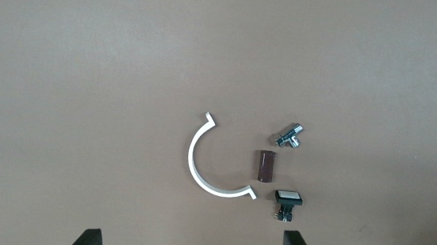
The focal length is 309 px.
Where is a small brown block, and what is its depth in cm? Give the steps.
Location: (265, 165)
Edges: (264, 182), (268, 151)
Size in the image = √((268 - 264)² + (182 - 151)²) = 31 px
True size ≈ 6.4 cm
Distance = focal length × true size / size in the image = 309 × 6.4 / 31 = 63.8 cm
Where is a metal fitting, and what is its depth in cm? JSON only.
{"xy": [290, 135], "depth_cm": 61.0}
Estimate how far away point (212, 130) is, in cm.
63.1
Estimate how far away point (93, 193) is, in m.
0.659
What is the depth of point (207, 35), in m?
0.603
